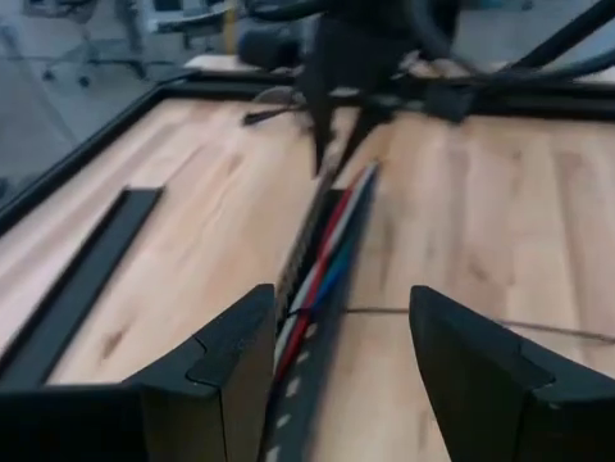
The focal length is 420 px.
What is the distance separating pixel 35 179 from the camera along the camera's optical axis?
0.542 metres

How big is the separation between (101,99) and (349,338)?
2.735 m

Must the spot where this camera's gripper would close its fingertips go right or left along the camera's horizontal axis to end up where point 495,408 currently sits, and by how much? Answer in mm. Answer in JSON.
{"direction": "right", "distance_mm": 20}

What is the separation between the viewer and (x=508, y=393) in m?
0.064

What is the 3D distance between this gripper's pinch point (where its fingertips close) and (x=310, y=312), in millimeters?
246

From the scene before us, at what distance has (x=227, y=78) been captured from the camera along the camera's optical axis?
0.717m

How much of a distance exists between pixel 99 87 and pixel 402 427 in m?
3.017

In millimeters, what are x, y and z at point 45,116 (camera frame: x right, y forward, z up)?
(-1579, 2492, 691)

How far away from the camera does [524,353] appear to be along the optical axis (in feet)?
0.224

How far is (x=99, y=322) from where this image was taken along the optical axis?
1.242ft

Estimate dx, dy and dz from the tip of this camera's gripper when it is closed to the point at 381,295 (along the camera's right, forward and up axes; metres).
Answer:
(0.055, 0.260, -0.038)

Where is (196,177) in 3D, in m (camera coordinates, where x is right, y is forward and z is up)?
(-0.144, 0.541, 0.069)

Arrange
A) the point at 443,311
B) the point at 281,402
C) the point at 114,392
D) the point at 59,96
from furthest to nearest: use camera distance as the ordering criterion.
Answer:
the point at 59,96 > the point at 281,402 > the point at 443,311 > the point at 114,392

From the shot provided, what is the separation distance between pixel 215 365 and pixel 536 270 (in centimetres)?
38.0

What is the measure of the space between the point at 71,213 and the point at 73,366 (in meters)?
0.230

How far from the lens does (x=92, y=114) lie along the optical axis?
244.1 cm

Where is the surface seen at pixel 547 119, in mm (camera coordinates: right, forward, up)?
(328, 563, 152)

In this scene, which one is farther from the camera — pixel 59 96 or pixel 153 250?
pixel 59 96

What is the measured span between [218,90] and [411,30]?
456 mm

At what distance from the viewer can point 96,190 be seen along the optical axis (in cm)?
53.9

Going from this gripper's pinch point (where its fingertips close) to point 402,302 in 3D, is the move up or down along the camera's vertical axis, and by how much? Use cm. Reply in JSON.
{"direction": "down", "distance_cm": 4.2}

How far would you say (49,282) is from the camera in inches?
16.66

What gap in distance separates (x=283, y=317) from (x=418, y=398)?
12.5 cm

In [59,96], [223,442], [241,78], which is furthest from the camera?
[59,96]

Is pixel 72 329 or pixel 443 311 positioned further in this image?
pixel 72 329

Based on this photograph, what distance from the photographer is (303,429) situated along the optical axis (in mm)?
285

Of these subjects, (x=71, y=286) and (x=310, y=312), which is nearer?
(x=310, y=312)
